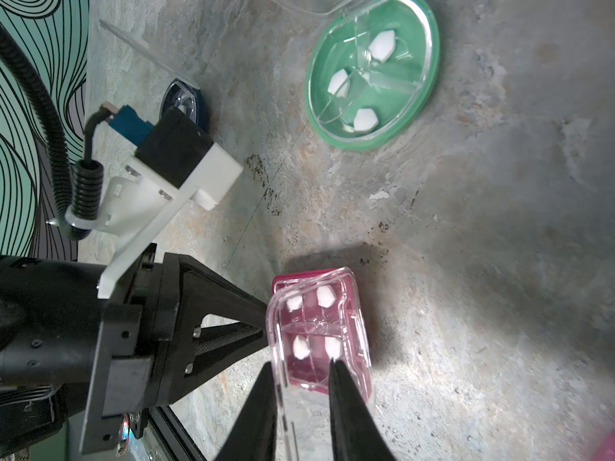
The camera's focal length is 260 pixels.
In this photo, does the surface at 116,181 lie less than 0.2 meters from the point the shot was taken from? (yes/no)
yes
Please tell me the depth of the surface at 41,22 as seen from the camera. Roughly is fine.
It's roughly 42 centimeters from the lens.
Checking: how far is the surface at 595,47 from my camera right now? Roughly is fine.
The depth is 11 centimeters.
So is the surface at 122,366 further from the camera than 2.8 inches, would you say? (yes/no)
yes
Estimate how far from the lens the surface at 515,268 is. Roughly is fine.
Roughly 12 centimeters from the viewpoint.
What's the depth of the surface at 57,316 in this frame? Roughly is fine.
Approximately 11 centimeters.
